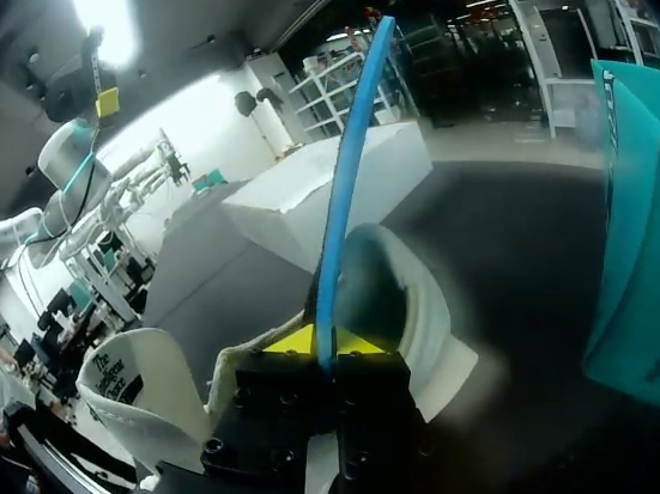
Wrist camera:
In terms of distance to the camera, between pixel (300, 114) and pixel (524, 360) the larger belongs to pixel (300, 114).
From the viewpoint of this photo, pixel (165, 81) is 3.11 m away.
Between pixel (524, 360) and pixel (300, 114), the distance is 5.26 m.
The nearer to the camera, of pixel (434, 37) and pixel (495, 376), is pixel (495, 376).
The range from the camera to pixel (252, 134) is 4.23 m.
In camera coordinates, pixel (429, 53) has a depth of 3.45 m.
